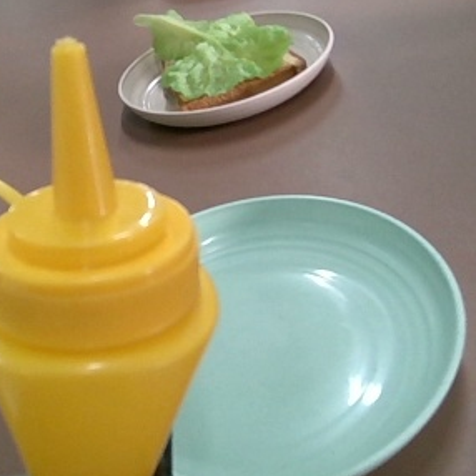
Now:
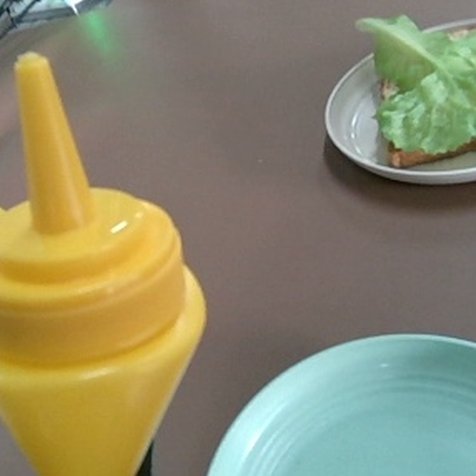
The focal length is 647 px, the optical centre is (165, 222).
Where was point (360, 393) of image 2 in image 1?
hidden
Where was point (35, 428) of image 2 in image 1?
moved
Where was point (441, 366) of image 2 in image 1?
[254, 225]
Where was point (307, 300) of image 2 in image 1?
hidden
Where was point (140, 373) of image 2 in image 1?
moved
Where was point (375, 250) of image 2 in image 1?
[180, 178]
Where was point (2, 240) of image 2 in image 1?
moved
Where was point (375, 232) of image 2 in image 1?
[177, 167]
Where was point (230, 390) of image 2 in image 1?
hidden
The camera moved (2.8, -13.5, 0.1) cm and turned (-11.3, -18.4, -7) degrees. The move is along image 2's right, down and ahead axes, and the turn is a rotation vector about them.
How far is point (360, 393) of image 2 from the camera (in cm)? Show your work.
Same point in image 1: hidden, so can't triangulate
Estimated depth ≈ 35.8 cm
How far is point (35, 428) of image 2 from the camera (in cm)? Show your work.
Same point in image 1: it moved, so can't triangulate
Estimated depth ≈ 10.3 cm
